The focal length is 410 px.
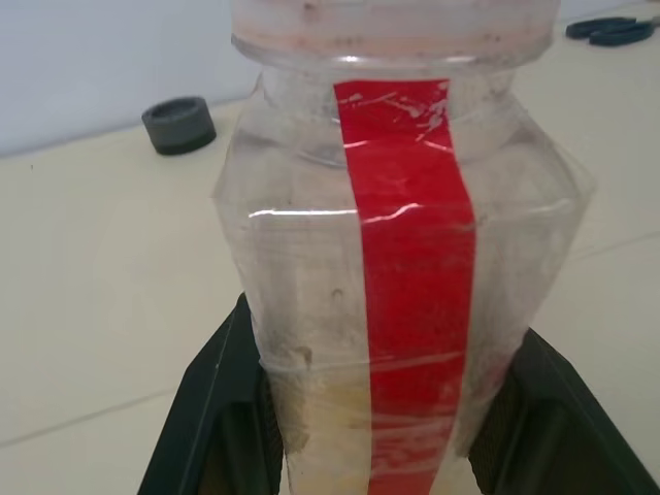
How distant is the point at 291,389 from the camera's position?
6.3 cm

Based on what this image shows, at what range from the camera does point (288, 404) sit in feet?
0.212

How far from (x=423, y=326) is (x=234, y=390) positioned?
0.098 ft

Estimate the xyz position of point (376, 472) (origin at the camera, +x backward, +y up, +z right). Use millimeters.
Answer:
(-68, -38, 8)

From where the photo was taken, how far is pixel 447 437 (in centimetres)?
6.5

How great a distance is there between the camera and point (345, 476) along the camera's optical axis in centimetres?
6.9

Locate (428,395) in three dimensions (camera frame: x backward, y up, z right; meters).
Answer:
(-0.060, -0.022, 0.014)

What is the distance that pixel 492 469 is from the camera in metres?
0.067

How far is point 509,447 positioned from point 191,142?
400mm

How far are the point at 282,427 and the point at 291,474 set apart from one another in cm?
1.2

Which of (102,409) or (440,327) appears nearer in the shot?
(440,327)

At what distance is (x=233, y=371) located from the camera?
6.3 centimetres

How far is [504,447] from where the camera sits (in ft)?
0.213

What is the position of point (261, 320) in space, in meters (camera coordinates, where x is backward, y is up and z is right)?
(-0.064, -0.011, -0.011)

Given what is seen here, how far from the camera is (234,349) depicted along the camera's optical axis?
67mm

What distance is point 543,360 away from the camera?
6.8cm
